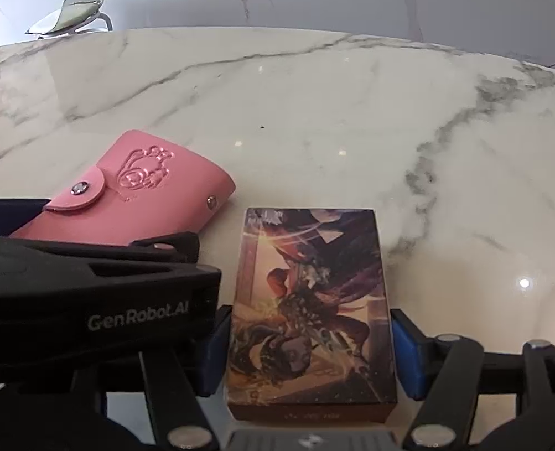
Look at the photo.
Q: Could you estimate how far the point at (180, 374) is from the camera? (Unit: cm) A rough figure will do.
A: 8
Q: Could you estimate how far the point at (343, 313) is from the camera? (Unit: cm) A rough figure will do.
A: 13
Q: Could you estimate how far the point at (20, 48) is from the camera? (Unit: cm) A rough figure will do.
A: 40
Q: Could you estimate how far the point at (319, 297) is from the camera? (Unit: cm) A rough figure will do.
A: 13
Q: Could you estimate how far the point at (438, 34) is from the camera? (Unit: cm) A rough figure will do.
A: 119
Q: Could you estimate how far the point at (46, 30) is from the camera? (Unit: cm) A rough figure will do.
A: 106
